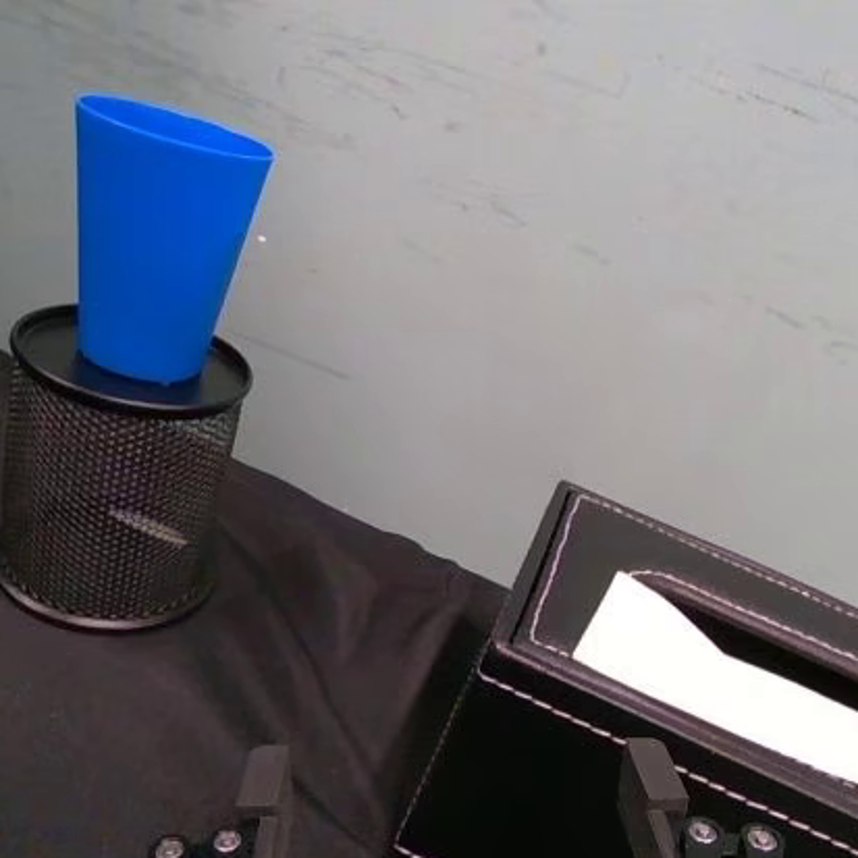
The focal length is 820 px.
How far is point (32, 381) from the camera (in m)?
0.266
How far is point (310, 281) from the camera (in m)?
0.710
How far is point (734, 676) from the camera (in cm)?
22.7
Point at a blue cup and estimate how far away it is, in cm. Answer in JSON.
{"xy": [171, 185], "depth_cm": 24.3}
